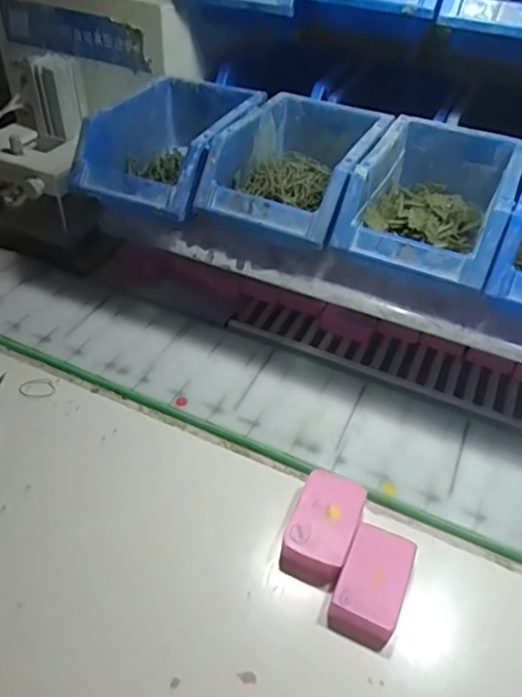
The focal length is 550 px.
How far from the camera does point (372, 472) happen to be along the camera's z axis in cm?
45.1

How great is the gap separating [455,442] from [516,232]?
0.181 m

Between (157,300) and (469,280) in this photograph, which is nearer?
(469,280)

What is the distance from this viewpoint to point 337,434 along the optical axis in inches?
18.78

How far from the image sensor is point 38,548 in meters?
0.410

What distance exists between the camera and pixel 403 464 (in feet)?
1.506

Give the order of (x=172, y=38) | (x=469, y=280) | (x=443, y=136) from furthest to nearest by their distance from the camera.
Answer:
(x=172, y=38) → (x=443, y=136) → (x=469, y=280)

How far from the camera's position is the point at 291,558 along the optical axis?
39.1 centimetres

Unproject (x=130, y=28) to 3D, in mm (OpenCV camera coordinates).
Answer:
(-138, -339, 588)

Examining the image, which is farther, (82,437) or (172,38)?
(172,38)

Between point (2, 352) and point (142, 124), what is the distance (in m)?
0.273

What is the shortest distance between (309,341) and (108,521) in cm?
26.4

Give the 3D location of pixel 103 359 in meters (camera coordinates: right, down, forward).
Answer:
(-0.151, 0.011, 0.529)

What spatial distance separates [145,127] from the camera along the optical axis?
23.01 inches

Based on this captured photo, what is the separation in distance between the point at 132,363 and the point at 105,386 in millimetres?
34

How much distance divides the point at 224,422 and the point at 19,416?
0.179 meters

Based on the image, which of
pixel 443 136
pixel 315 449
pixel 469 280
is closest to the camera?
pixel 469 280

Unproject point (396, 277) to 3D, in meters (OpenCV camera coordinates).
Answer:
(0.115, -0.061, 0.471)

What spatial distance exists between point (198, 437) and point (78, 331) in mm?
176

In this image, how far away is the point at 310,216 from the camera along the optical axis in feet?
1.477

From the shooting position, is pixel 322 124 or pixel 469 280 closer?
pixel 469 280

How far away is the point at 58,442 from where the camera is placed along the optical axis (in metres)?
0.465

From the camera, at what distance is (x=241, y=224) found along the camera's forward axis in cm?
49.7
